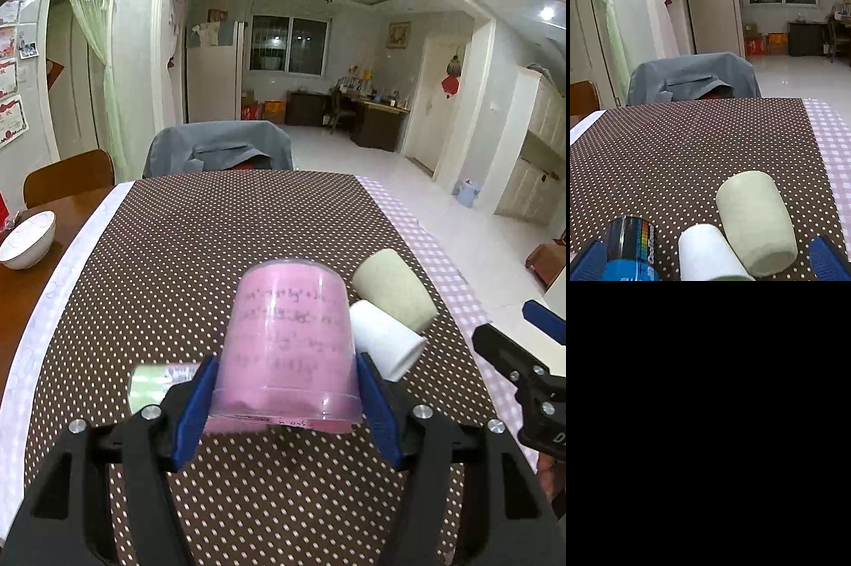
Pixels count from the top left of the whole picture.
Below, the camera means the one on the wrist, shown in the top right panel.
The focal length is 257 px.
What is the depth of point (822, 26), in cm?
366.0
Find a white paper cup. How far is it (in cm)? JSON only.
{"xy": [713, 272], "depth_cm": 20.8}
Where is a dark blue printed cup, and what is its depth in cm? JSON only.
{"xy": [630, 272], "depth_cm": 22.5}
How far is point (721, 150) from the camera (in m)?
0.491
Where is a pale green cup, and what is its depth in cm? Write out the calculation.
Position in the image: (756, 222)
Edges: (726, 236), (787, 210)
Span in the image = √((787 - 726)² + (236 - 210)²) = 66 px
Real span ≈ 7.1 cm
Depth = focal length × real span / span in the image = 257 × 7.1 / 66 = 27.6 cm
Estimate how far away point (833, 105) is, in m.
2.273
